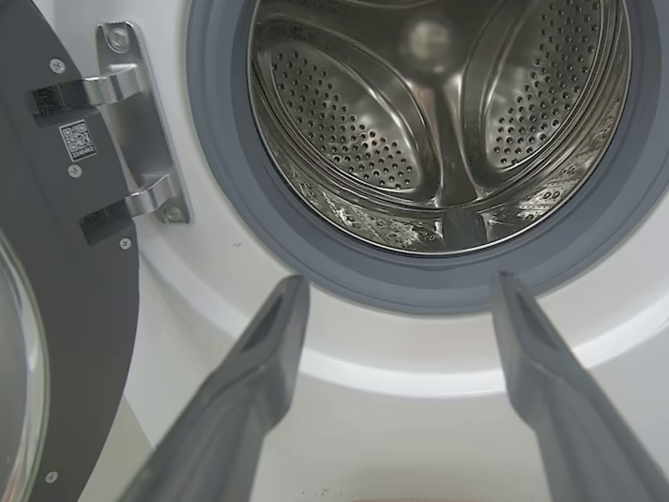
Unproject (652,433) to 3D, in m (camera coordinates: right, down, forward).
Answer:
(0.312, 0.182, 0.407)

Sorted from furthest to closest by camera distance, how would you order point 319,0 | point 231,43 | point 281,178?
point 319,0 > point 281,178 > point 231,43

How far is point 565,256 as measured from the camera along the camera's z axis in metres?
0.343

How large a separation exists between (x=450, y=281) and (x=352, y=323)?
9.6cm

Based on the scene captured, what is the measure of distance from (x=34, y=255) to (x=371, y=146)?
52.9 centimetres

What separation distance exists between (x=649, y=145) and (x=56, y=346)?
0.404 m

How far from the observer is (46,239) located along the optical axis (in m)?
0.287

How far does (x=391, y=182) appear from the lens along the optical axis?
2.480ft

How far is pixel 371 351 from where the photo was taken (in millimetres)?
429

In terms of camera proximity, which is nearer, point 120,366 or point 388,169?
point 120,366

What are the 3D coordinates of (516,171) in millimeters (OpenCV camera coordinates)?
(287, -127, 701)

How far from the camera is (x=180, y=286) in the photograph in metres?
0.405

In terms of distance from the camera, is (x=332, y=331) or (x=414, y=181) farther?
(x=414, y=181)

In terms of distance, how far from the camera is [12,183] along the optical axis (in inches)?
10.49

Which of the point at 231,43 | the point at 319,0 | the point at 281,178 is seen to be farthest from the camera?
the point at 319,0

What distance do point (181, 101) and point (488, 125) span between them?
48.6 centimetres

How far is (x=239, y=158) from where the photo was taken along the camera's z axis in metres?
0.353

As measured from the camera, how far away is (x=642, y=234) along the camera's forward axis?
1.062ft

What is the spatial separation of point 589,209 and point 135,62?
0.345 metres

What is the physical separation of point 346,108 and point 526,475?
21.71 inches

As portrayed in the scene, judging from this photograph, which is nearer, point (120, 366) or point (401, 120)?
point (120, 366)

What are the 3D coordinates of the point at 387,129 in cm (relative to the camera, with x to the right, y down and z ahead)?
(8.2, -18.8, 71.1)

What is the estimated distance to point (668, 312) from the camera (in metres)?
0.336
